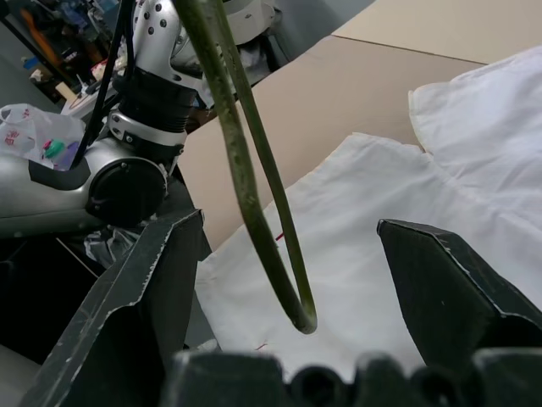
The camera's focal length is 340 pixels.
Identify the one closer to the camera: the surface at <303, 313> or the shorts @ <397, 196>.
The surface at <303, 313>
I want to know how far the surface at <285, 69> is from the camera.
69.7 centimetres
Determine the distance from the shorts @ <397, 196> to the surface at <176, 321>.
28.3 centimetres
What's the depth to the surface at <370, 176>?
35.0 centimetres
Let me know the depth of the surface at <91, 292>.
6.1 centimetres
